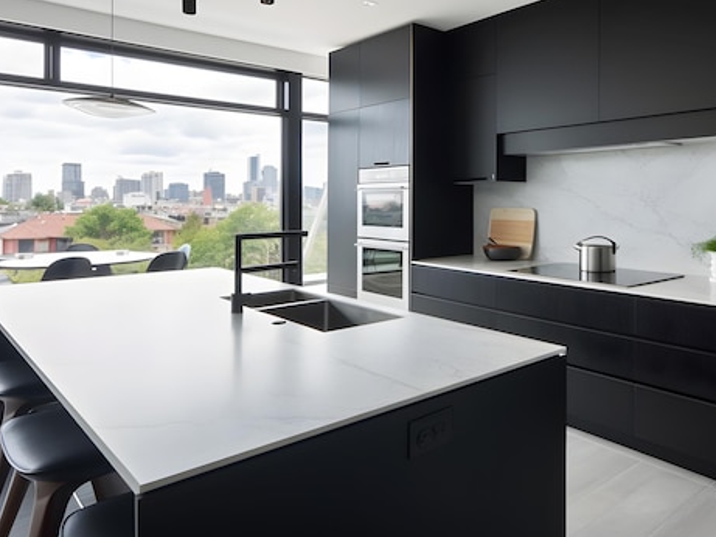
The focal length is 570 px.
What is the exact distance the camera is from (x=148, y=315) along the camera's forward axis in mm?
2170

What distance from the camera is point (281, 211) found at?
542 cm

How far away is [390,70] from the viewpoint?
4281 millimetres

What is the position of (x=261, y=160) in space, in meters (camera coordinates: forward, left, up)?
(5.31, 0.87, 0.99)

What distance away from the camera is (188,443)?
104cm

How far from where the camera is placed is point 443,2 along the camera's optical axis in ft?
12.0

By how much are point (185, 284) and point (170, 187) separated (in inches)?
87.9

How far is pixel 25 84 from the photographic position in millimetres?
4126

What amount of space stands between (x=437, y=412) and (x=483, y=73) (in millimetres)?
3199

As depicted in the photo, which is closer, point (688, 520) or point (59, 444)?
point (59, 444)

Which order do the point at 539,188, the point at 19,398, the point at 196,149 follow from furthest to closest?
the point at 196,149 > the point at 539,188 > the point at 19,398

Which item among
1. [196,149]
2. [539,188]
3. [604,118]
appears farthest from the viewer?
[196,149]

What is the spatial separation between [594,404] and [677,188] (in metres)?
1.34

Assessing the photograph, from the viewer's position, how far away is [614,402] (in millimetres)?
2850

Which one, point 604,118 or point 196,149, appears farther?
point 196,149

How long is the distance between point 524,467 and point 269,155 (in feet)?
14.2

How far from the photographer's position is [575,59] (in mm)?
3279

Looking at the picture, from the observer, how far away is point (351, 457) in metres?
1.15

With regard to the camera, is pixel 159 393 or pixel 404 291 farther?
pixel 404 291

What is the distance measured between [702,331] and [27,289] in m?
3.08

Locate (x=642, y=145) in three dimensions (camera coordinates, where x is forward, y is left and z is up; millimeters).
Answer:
(3071, -1588, 690)

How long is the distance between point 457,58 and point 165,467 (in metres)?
3.84

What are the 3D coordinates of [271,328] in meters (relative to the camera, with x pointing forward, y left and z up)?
(1.94, 0.29, -0.20)
